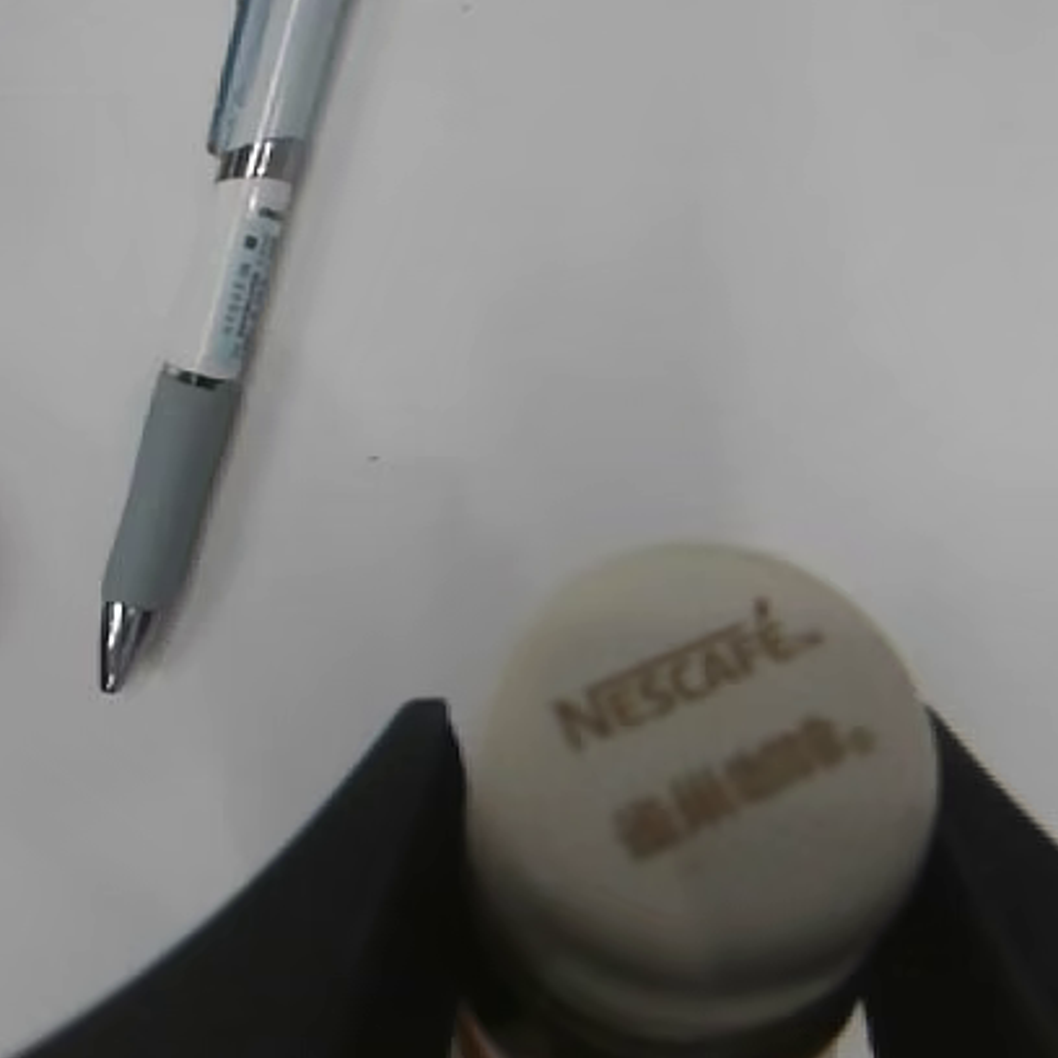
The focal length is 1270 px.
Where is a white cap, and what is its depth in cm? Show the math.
Pixel: (706, 766)
Opposite edges: (605, 1030), (794, 569)
Size in pixels = √((794 − 605)² + (1030 − 569)²) = 498 px
Physical size ≈ 3.3 cm
Depth = focal length × physical size ÷ size in pixels = 1270 × 3.3 ÷ 498 = 8.4 cm
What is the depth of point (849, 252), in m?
0.222
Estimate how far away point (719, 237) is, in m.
0.220
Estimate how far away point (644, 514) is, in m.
0.224
